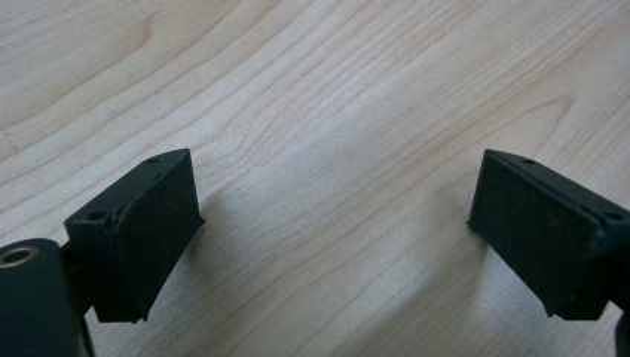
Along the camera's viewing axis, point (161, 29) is 14.1 cm out.
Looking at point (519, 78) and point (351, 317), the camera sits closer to point (351, 317).
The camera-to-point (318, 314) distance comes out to 9.8 cm.
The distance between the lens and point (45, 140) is 11.8 cm.
